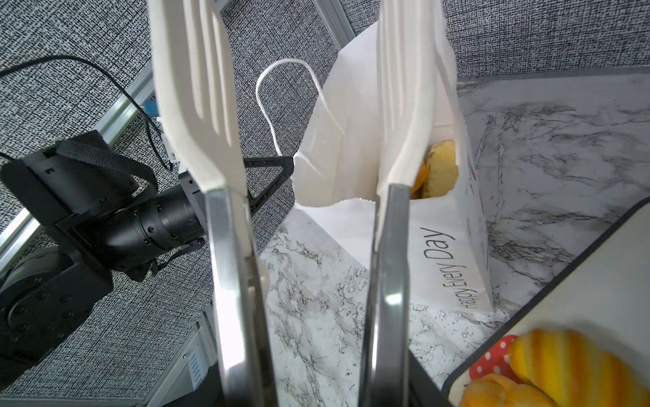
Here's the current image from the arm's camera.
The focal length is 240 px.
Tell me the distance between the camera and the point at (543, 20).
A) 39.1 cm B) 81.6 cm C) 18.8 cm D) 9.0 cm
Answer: A) 39.1 cm
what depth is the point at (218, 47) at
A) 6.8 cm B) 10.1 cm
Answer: A) 6.8 cm
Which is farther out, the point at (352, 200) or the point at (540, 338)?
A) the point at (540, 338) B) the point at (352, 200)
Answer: A) the point at (540, 338)
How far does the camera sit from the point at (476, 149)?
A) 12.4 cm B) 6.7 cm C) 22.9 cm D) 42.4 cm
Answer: D) 42.4 cm
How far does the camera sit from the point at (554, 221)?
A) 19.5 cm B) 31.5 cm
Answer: B) 31.5 cm
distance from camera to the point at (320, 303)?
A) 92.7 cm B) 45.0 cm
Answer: B) 45.0 cm
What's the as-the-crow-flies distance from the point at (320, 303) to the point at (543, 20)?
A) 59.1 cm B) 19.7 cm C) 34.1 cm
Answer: A) 59.1 cm
